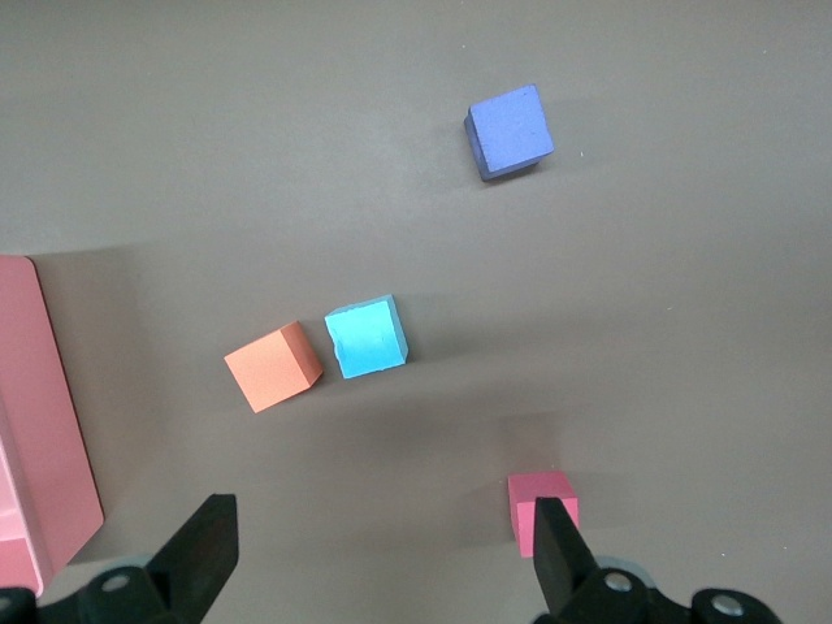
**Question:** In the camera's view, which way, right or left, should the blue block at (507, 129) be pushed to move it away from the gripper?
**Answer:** Right.

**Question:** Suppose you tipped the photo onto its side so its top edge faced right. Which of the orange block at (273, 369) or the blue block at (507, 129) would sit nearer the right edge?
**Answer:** The blue block.

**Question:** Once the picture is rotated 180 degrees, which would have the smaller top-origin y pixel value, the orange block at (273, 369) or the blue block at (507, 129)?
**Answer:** The orange block.

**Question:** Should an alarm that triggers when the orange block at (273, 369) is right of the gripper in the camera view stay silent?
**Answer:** Yes.

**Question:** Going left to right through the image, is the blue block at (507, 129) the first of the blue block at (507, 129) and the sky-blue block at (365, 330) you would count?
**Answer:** No.

